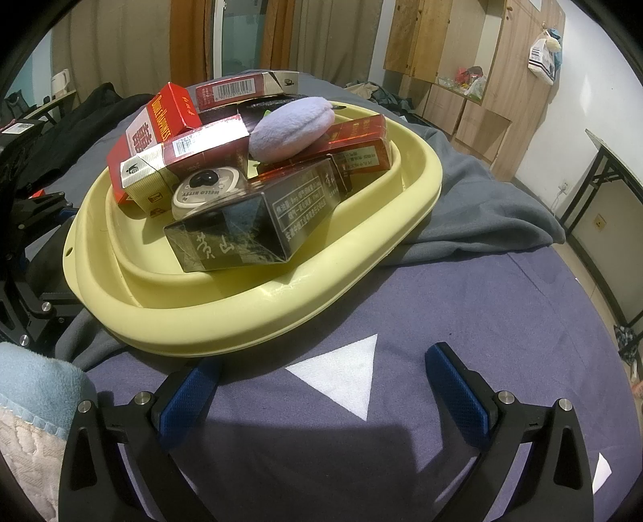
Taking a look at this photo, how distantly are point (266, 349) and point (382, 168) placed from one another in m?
0.115

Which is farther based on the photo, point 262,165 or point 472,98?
point 472,98

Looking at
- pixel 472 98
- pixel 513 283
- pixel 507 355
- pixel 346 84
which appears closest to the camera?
pixel 507 355

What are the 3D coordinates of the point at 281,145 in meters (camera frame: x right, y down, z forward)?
(-0.021, -0.069, 0.122)

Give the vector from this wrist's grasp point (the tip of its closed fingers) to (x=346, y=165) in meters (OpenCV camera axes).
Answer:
(0.014, -0.099, 0.005)

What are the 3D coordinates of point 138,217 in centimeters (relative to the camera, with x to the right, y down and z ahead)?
(-13.1, -4.1, 14.3)

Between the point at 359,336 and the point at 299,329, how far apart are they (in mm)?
28

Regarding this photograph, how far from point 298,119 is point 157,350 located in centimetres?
12.9

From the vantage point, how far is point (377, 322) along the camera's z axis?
11.6 centimetres

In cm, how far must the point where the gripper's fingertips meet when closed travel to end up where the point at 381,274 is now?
4.8

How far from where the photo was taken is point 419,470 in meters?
0.074

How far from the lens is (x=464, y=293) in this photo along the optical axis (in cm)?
12.7

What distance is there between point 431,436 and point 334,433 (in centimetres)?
4.2

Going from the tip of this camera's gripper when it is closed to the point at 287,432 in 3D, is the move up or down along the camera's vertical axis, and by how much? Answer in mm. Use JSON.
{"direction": "down", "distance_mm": 26}

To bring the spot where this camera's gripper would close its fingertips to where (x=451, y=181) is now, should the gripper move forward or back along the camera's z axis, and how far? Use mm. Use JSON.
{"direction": "forward", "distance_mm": 38}

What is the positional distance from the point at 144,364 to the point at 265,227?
9.5cm

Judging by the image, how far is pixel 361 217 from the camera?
0.116 meters

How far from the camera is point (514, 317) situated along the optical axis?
0.383 feet

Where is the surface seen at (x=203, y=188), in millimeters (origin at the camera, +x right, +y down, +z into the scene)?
(-62, -46, 117)

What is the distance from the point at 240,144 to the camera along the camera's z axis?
12.8 centimetres

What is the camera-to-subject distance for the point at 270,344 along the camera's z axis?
0.352ft

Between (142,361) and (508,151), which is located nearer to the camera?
(142,361)

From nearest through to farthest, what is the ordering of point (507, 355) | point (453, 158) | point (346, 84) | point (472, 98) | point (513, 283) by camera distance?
point (507, 355), point (513, 283), point (453, 158), point (472, 98), point (346, 84)

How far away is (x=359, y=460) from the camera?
0.256 feet

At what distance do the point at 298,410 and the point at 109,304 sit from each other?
3.51 inches

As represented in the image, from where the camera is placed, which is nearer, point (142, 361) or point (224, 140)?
point (142, 361)

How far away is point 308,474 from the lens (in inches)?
2.90
